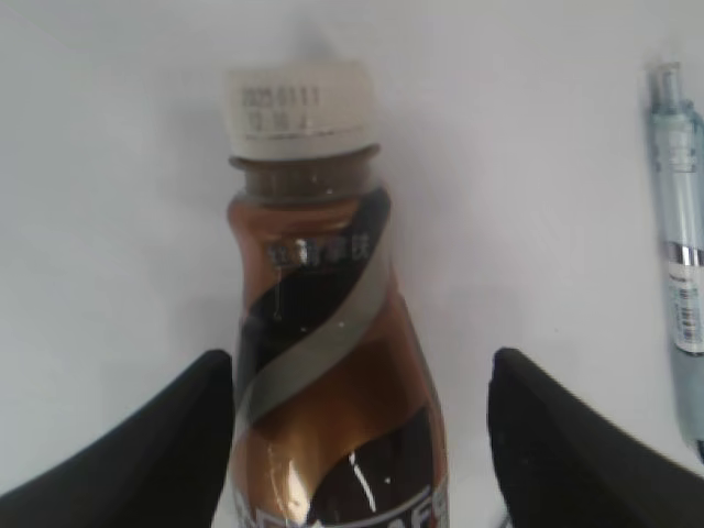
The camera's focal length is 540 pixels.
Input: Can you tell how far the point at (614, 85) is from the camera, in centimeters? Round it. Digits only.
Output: 16
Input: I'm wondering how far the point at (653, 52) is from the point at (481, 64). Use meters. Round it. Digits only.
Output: 0.05
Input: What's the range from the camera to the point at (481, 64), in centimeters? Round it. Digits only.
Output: 15
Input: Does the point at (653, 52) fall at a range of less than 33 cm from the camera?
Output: yep
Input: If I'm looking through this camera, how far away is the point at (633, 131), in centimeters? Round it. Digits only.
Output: 17
